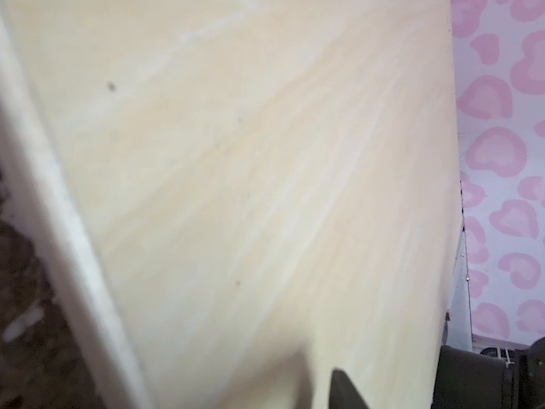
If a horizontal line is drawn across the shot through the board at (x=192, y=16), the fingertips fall below it.
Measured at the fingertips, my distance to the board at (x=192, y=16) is 84 millimetres.
